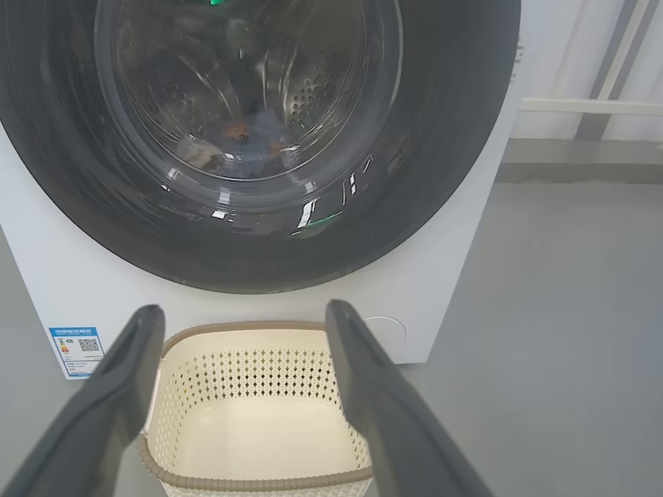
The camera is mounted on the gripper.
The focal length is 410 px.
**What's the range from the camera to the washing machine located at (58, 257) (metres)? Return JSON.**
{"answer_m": 0.435}

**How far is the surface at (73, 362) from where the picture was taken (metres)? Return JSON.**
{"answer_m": 0.540}

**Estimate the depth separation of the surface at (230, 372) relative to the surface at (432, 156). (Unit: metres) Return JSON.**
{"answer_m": 0.148}

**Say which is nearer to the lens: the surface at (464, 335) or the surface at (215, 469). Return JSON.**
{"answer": "surface at (215, 469)"}

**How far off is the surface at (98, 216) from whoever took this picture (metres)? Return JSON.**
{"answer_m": 0.385}

